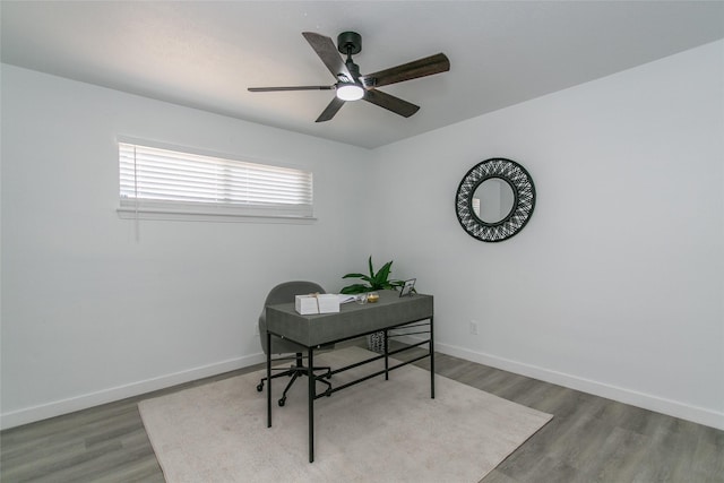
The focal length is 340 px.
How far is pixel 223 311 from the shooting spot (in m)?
3.31

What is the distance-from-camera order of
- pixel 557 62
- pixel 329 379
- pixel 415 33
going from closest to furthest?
1. pixel 415 33
2. pixel 557 62
3. pixel 329 379

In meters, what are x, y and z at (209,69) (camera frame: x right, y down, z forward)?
(-1.10, -1.25, 2.44)

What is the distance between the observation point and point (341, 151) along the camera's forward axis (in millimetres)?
4312

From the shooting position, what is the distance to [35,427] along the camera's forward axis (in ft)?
7.66

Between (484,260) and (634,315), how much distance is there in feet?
4.10

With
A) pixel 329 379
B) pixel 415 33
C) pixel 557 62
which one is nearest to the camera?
pixel 415 33

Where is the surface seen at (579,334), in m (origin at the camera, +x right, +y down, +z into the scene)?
(1.81, 0.77, 2.79)

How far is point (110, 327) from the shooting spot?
272 cm

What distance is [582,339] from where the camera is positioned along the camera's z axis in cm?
278

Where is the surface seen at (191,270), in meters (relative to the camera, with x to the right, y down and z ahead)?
(-1.58, 0.27, 3.13)

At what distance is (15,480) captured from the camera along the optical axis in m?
1.80

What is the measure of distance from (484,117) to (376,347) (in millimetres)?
2738

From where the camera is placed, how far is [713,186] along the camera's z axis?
221 centimetres

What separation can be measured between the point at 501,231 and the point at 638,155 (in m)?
1.16

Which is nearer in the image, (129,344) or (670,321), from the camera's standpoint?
(670,321)

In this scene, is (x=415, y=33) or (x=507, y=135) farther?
(x=507, y=135)

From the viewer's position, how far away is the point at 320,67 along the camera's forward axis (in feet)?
7.89

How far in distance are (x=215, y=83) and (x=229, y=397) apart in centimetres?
251

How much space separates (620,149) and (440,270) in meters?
1.95

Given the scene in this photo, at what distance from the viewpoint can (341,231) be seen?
4.31 meters

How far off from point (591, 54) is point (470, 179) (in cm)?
141

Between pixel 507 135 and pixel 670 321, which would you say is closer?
pixel 670 321
